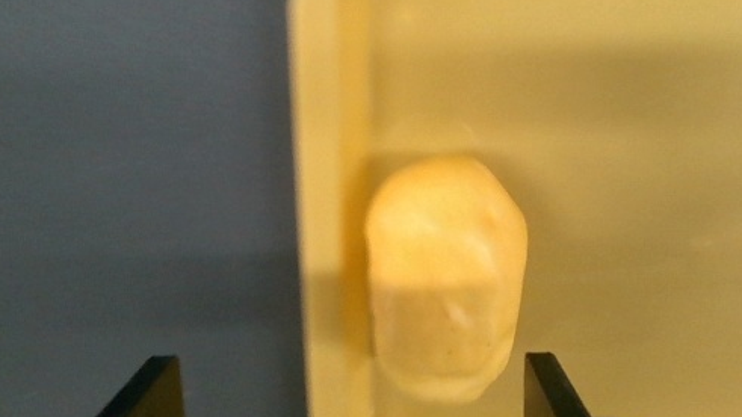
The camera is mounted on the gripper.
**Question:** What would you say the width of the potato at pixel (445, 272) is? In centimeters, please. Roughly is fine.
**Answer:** ~6 cm

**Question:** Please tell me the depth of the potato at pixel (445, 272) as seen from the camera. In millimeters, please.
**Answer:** ~208 mm

